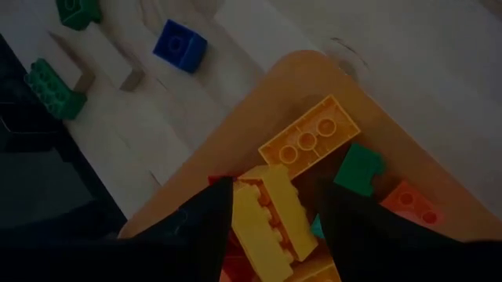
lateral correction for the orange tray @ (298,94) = right
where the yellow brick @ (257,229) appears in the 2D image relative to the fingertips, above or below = below
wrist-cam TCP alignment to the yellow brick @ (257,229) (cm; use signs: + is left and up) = (+1, -5)
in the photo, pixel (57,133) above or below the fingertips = above
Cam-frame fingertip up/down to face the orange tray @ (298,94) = up
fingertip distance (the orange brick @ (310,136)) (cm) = 8
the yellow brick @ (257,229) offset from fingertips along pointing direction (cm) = 3
